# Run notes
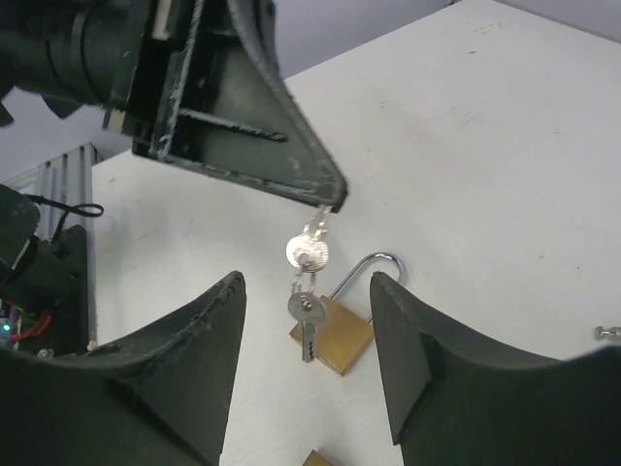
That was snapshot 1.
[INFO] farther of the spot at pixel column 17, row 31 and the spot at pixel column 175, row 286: spot at pixel column 175, row 286
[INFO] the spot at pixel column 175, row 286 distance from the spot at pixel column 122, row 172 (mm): 248
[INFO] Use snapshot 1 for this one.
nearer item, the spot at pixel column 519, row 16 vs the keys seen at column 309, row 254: keys seen at column 309, row 254
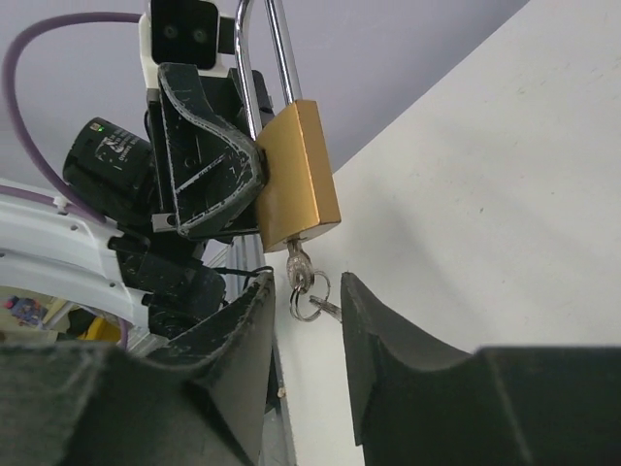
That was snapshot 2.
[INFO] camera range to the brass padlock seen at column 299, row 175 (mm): 130
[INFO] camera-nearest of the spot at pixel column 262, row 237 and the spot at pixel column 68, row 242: spot at pixel column 262, row 237
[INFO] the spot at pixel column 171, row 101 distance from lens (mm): 202
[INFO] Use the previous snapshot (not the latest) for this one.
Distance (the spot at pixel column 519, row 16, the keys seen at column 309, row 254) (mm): 615
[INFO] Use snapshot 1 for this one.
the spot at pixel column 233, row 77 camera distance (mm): 170
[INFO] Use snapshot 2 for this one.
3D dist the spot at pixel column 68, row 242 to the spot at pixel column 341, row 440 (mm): 292
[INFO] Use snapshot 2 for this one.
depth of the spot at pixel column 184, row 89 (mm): 207
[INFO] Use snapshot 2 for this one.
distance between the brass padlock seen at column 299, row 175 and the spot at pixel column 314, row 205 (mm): 14
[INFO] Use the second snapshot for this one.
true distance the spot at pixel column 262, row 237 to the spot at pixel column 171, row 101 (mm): 99
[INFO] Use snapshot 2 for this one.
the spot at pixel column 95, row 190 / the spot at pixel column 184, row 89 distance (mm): 124
